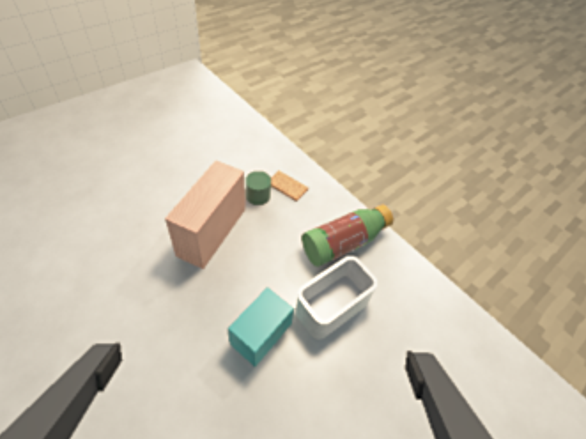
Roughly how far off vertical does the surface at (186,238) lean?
1 deg.

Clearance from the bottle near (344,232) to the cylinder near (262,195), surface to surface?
0.081 m.

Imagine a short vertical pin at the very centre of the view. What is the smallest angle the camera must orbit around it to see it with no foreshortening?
53 deg.

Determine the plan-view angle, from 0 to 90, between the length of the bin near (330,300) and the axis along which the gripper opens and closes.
38 deg.

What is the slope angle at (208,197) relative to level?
1 deg.

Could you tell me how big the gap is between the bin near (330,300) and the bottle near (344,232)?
0.015 m.

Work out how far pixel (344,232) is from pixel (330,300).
0.079 m.

